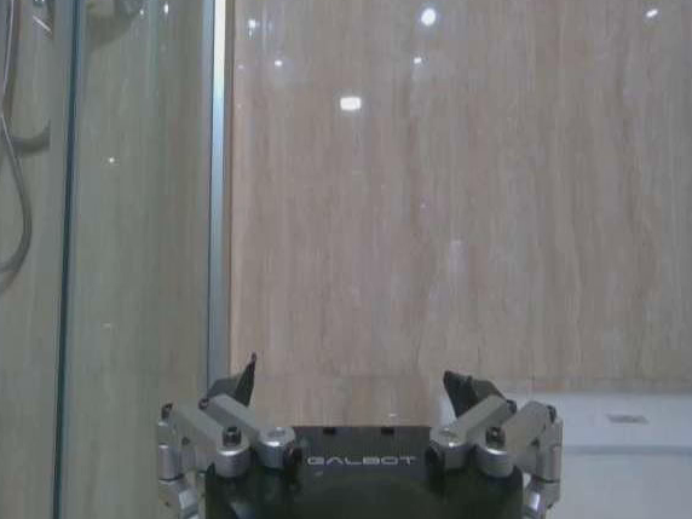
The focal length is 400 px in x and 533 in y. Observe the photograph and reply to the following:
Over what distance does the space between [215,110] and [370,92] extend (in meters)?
0.300

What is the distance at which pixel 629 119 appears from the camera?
762 millimetres

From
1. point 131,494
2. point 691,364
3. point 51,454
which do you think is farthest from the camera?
point 691,364

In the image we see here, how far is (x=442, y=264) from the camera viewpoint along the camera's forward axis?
2.465ft

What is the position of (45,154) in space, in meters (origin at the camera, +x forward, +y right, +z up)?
(0.385, -0.300, 0.079)

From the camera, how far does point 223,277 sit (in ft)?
2.432

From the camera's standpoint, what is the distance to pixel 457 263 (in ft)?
2.462

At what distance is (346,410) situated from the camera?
735 millimetres

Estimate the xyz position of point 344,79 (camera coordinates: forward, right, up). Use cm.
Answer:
(78.8, -0.5, 26.9)

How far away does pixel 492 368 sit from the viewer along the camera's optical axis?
73.4cm

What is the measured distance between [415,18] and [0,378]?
2.536 feet

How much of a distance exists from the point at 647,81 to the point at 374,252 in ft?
1.901

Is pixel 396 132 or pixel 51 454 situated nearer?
pixel 51 454

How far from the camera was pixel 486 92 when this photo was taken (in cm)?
77.6

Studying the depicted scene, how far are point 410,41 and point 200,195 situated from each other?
466mm

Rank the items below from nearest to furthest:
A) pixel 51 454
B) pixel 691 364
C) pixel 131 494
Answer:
pixel 51 454 → pixel 131 494 → pixel 691 364

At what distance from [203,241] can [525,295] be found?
60.0 cm

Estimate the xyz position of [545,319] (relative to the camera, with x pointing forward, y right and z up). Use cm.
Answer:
(73.7, 36.7, -8.5)

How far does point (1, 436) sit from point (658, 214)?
99.8 cm

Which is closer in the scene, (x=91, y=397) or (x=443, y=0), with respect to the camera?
(x=91, y=397)

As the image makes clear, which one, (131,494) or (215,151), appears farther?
(215,151)

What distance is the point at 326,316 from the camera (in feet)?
2.463

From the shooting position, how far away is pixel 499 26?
2.578 ft
